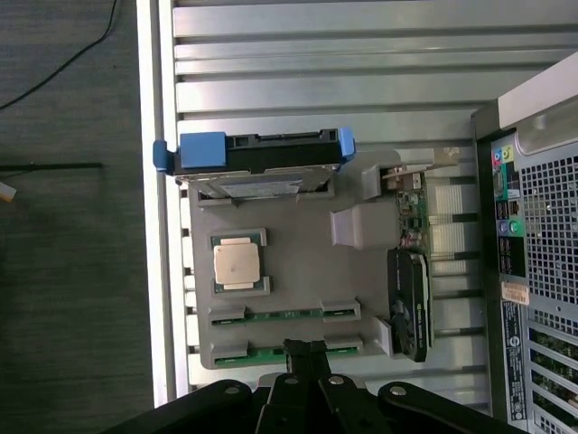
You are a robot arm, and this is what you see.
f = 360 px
* **depth margin the surface at x=278, y=295 over the surface at x=163, y=418 (inches):** 10.7
* **depth margin the surface at x=327, y=299 over the surface at x=275, y=136 (inches):** 5.6
* **depth margin the surface at x=362, y=159 over the surface at x=411, y=316 (inches):** 2.8
